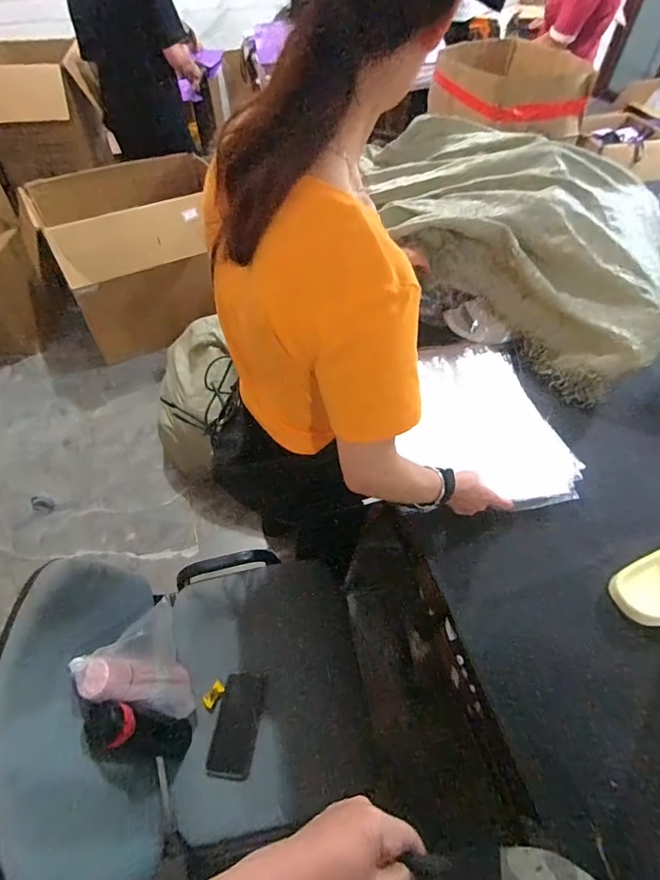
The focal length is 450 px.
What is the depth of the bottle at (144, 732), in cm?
76.7
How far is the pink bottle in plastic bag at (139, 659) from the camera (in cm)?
81.9
